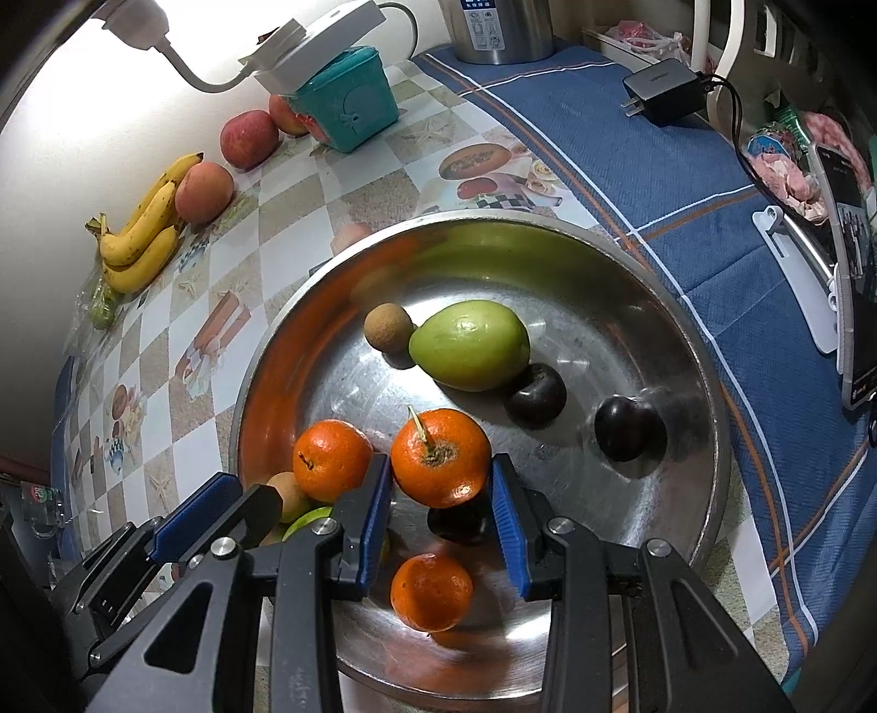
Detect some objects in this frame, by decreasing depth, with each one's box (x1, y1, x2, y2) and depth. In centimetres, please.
- red peach: [220, 110, 279, 170]; 26.2 cm
- red peach: [268, 94, 309, 138]; 25.5 cm
- red peach: [175, 161, 234, 225]; 25.1 cm
- round metal tray: [230, 211, 729, 709]; 15.0 cm
- dark plum: [504, 363, 567, 429]; 13.5 cm
- green fruit: [409, 300, 530, 392]; 13.1 cm
- dark plum: [427, 490, 492, 546]; 12.9 cm
- dark plum: [594, 395, 667, 462]; 12.0 cm

